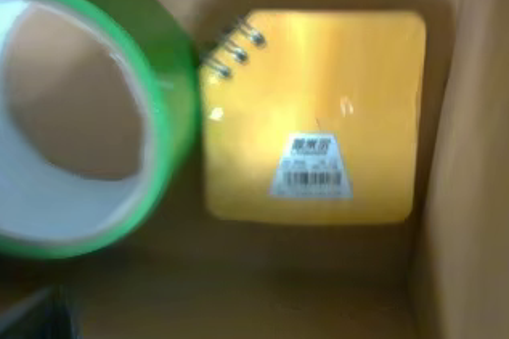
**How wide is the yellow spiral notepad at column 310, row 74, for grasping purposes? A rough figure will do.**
~3 inches.

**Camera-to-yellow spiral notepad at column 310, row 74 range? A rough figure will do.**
~7 inches.

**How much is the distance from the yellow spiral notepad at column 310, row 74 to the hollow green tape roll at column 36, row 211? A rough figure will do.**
~4 inches.

